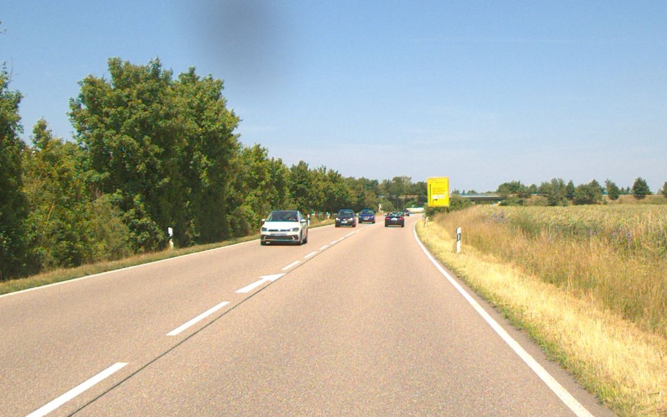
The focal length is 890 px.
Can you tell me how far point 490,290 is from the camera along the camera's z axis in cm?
1689

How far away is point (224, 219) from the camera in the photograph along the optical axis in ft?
153

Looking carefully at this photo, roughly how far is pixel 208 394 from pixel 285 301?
24.7 feet

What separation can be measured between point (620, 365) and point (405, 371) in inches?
80.3

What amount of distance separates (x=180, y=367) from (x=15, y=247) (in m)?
14.2

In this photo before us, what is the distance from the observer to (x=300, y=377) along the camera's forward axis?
8301 millimetres

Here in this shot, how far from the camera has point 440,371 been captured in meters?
8.47

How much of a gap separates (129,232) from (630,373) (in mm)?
26240

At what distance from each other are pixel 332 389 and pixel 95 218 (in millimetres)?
23553

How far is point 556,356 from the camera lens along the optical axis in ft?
30.1

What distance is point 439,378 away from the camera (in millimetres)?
8171

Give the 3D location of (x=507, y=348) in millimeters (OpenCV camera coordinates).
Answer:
(1954, 1504, 9931)

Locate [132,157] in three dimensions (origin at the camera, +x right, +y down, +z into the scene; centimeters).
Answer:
(-708, -173, 3225)

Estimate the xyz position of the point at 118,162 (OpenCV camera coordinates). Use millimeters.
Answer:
(-7565, -1550, 32175)

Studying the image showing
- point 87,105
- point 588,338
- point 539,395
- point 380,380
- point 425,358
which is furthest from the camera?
point 87,105

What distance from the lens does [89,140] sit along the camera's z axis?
35907 mm

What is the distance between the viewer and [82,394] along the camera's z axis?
7.56 m

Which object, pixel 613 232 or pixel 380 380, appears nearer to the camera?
pixel 380 380

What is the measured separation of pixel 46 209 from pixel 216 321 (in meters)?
11.2

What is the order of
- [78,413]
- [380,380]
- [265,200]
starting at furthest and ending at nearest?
[265,200]
[380,380]
[78,413]

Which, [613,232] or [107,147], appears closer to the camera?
[613,232]

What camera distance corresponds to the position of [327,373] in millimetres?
8462

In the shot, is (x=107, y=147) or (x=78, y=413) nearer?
(x=78, y=413)
